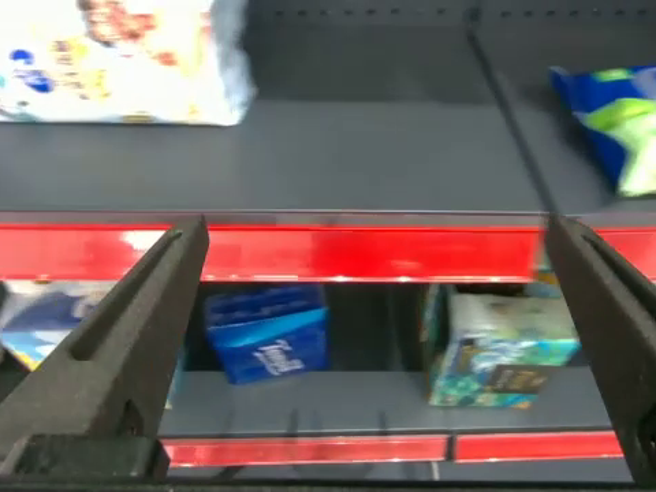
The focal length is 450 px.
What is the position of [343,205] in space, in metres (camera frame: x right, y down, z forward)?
(0.011, -0.027, 0.298)

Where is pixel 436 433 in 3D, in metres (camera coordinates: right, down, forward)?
(0.145, 0.250, 0.588)

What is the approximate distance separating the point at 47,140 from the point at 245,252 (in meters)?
0.19

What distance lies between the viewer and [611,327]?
0.09 m

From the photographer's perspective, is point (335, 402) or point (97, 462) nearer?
point (97, 462)

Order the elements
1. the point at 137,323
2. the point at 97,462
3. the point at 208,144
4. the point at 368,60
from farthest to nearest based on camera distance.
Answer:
the point at 368,60
the point at 208,144
the point at 137,323
the point at 97,462

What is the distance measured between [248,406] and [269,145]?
409mm

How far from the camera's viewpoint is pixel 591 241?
0.354 ft

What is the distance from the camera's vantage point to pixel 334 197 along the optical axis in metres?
0.30

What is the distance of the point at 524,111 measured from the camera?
0.38 meters

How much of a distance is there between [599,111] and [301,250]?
0.23 metres

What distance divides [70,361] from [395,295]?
0.65 metres

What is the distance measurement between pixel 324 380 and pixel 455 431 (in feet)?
0.62

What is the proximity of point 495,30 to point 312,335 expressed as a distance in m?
0.41

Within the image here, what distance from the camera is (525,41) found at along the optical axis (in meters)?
0.47

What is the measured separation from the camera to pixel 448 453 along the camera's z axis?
0.60 m

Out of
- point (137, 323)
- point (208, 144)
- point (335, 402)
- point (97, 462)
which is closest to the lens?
point (97, 462)

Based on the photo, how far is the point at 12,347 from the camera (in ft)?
1.63

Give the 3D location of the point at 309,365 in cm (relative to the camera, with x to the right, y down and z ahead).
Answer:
(-2.5, 16.6, 62.2)

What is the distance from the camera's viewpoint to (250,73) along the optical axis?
0.42 meters

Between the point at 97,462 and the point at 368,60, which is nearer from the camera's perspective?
the point at 97,462

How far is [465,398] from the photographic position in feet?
1.94
